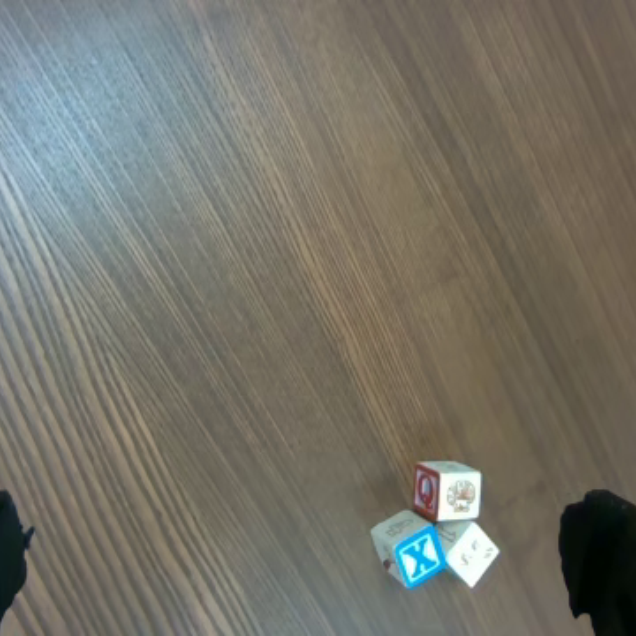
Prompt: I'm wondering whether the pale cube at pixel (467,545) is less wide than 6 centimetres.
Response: yes

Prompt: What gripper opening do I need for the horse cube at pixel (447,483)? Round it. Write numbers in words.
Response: four centimetres

